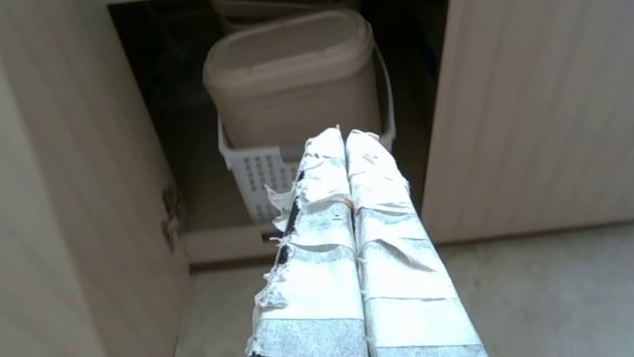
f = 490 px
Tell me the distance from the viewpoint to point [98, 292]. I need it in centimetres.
52.2 centimetres
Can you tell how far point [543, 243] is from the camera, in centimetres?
87.6 centimetres
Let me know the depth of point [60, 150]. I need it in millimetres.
462 millimetres
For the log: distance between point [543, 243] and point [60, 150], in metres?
0.785 metres
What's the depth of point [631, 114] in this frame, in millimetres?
669 millimetres
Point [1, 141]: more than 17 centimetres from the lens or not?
yes
